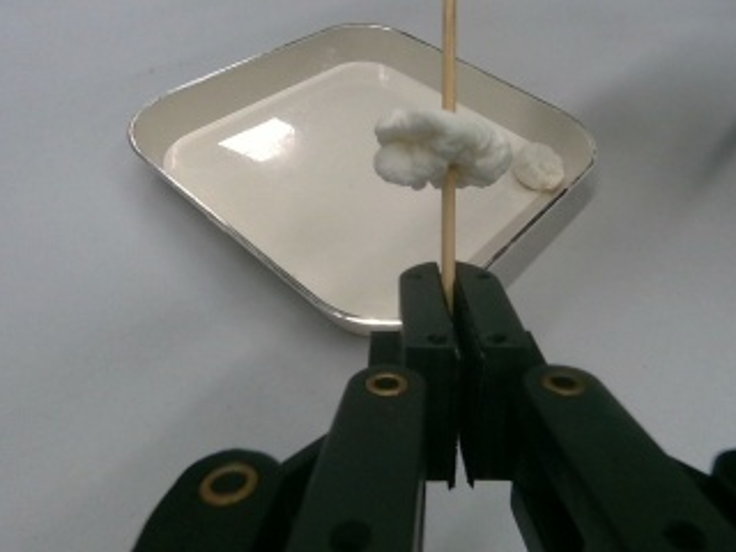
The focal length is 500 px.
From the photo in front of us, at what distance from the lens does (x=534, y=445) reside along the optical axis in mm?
64

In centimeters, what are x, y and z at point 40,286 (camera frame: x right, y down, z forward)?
(-10.8, 0.3, 17.0)

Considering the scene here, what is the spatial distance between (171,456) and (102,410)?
2.5 centimetres

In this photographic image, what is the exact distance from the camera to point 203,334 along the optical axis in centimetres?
16.1

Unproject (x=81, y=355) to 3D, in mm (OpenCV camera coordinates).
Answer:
(-86, 24, 154)

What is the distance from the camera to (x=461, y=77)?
244 millimetres

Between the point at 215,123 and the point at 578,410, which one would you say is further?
the point at 215,123

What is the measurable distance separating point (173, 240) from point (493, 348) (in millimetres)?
145

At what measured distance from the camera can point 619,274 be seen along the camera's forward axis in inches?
7.34

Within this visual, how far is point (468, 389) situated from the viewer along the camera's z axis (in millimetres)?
80

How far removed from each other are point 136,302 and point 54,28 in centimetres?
20.2

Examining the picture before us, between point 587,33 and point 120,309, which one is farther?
point 587,33

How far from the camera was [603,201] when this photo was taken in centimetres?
21.4

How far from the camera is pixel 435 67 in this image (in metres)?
0.25

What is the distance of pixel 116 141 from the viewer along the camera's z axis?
0.22 meters

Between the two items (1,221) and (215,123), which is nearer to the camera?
(1,221)

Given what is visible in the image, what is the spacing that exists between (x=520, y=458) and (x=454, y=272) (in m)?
0.04

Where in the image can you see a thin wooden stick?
(449, 217)
